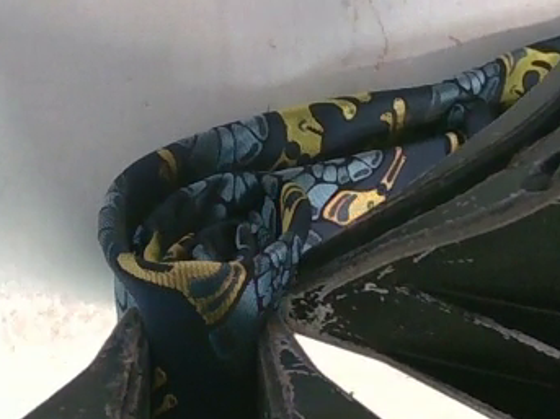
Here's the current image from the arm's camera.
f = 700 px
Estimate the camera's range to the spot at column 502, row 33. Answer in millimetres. 276
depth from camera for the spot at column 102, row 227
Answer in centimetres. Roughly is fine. 14
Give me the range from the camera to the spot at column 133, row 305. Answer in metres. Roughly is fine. 0.13
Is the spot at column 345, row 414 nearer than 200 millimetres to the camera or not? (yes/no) yes
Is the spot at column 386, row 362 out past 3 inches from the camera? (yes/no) yes
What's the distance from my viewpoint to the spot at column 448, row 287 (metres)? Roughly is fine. 0.15
